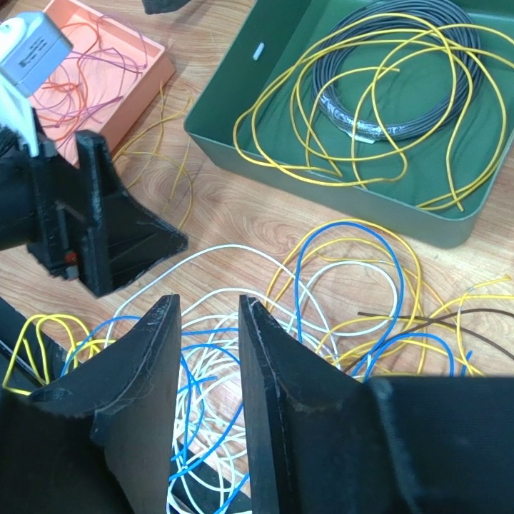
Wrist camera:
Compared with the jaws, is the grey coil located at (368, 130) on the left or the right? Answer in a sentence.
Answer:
In this image, the grey coil located at (368, 130) sits on the gripper's right.
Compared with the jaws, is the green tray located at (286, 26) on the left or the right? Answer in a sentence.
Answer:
In this image, the green tray located at (286, 26) sits on the gripper's right.
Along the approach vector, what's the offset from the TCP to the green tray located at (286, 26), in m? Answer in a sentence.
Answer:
The axial distance from the jaws to the green tray located at (286, 26) is 0.302 meters.
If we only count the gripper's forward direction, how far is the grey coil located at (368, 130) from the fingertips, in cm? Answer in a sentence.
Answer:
Along the gripper's pointing direction, the grey coil located at (368, 130) lies ahead of the fingertips by 19.8 centimeters.
